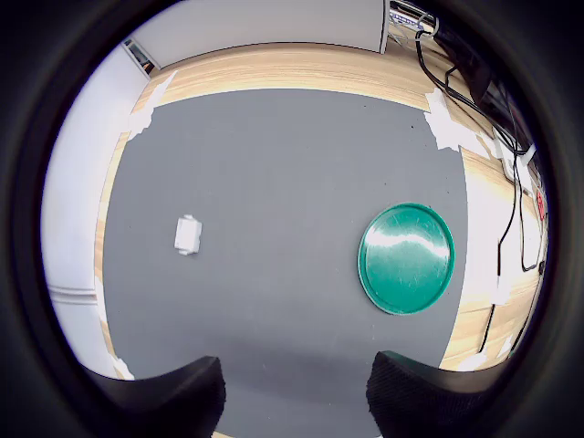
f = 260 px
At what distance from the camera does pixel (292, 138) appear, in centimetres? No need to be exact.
21 cm

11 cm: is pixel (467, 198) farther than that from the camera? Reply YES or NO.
YES

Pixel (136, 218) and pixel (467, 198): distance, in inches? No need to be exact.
13 in

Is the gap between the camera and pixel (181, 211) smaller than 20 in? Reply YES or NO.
YES

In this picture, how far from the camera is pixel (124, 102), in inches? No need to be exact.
9 in

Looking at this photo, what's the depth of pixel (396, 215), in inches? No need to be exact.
7 in

